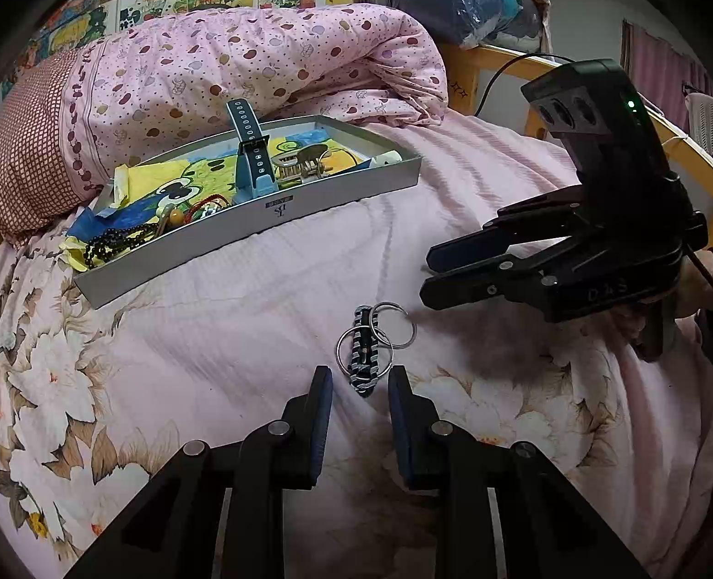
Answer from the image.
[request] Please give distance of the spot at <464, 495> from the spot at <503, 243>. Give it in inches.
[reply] Roughly 5.9 in.
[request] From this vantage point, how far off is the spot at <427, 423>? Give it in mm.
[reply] Roughly 80 mm.
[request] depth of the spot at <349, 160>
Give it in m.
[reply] Roughly 0.331 m.
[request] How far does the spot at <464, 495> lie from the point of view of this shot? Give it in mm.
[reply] Roughly 49 mm.
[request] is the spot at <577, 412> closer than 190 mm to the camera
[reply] Yes.
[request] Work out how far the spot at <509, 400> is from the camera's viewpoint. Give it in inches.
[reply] Roughly 4.8 in.
